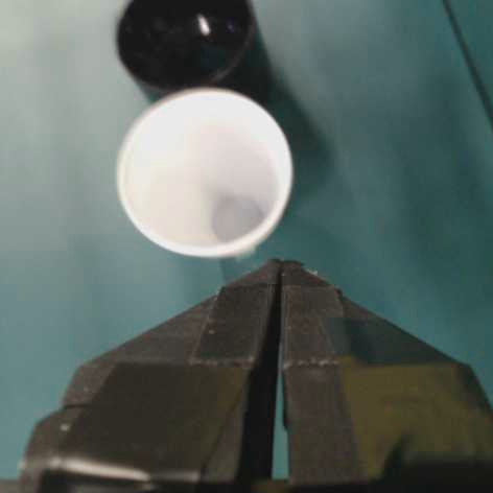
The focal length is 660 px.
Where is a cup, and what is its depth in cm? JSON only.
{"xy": [207, 172], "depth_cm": 34.6}
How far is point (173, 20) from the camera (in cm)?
35.4
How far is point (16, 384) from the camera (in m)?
0.356
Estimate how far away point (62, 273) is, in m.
0.369
